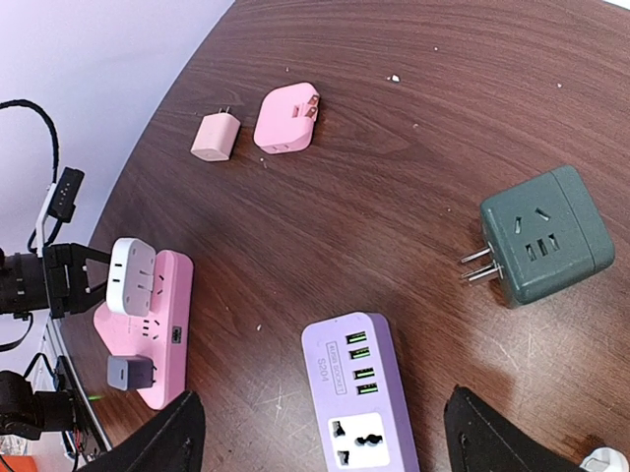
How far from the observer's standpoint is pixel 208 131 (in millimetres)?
317

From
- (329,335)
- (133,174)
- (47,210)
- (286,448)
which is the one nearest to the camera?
(329,335)

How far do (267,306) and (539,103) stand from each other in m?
0.263

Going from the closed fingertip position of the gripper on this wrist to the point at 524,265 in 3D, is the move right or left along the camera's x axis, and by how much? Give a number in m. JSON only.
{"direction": "right", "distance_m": 0.091}

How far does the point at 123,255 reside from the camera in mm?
235

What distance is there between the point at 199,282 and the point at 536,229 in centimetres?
27.9

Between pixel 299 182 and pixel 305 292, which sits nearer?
pixel 305 292

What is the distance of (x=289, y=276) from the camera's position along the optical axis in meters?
0.257

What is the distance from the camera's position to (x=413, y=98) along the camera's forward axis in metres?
0.247

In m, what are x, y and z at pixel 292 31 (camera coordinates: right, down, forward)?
(-0.032, -0.241, 0.347)

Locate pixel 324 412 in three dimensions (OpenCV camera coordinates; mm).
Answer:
(3, 109, 184)

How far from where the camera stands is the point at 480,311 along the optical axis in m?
0.186

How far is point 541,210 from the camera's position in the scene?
5.25 inches

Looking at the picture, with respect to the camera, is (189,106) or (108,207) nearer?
(189,106)

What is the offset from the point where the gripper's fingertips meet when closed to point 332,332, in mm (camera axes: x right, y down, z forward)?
(6, 5, 104)

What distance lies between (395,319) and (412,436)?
80mm

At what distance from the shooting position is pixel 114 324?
289 millimetres

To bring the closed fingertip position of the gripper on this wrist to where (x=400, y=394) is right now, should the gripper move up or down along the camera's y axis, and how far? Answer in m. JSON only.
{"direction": "down", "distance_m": 0.041}

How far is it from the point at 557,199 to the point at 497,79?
0.139 meters

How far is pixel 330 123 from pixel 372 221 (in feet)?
0.333

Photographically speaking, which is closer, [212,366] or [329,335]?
[329,335]

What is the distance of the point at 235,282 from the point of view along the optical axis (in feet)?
0.920

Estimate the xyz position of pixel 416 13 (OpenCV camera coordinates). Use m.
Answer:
(0.096, -0.218, 0.270)

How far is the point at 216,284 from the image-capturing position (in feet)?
0.954

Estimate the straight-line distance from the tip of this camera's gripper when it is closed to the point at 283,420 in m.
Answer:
0.161

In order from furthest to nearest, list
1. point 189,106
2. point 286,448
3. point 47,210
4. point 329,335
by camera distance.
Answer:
point 189,106 → point 47,210 → point 286,448 → point 329,335

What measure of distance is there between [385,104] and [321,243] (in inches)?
4.95
